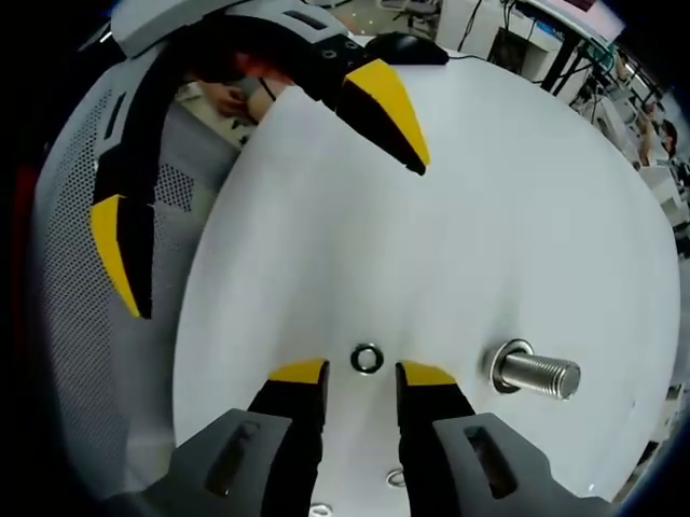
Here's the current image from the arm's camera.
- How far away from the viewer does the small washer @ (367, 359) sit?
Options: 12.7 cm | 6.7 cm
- 12.7 cm
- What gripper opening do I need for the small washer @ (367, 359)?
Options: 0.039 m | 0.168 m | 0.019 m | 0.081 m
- 0.019 m
